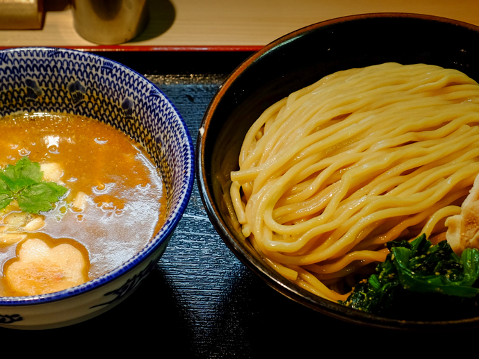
* **length (the white fish cake slice at <45, 268>):** 4 centimeters
